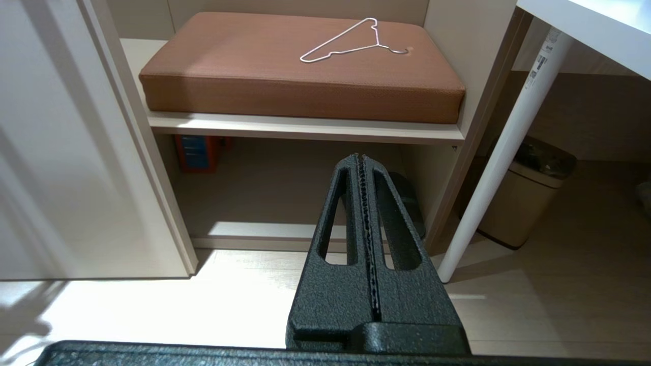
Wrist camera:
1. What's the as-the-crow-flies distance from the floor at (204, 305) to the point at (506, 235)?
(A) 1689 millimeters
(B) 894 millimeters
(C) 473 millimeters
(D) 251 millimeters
B
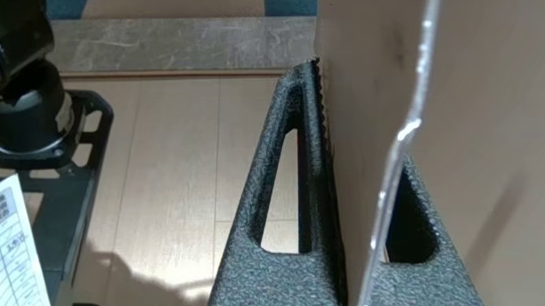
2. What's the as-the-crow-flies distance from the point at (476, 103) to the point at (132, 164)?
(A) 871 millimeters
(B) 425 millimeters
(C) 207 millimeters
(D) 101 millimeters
A
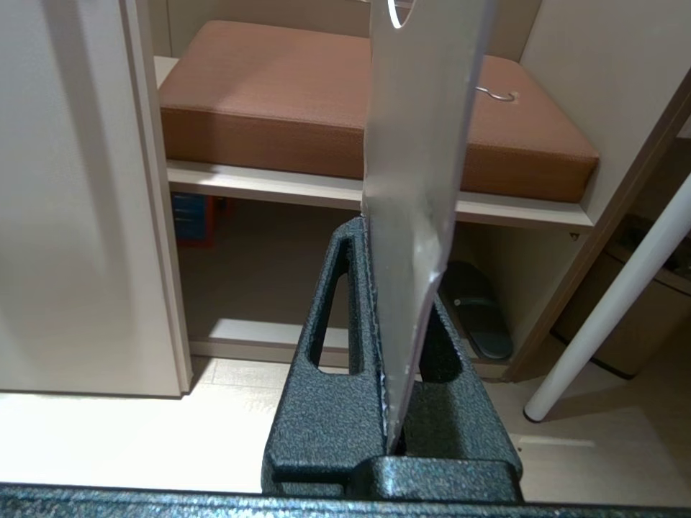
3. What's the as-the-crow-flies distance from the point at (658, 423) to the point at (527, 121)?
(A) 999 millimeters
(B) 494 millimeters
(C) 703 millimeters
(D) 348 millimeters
C
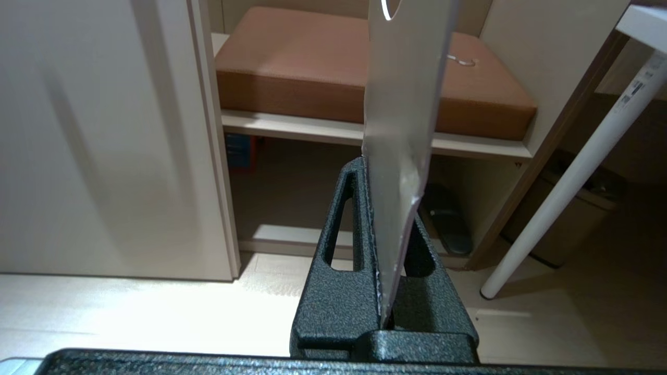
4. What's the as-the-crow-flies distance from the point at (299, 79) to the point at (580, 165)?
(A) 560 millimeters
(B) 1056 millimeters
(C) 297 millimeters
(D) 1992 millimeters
A
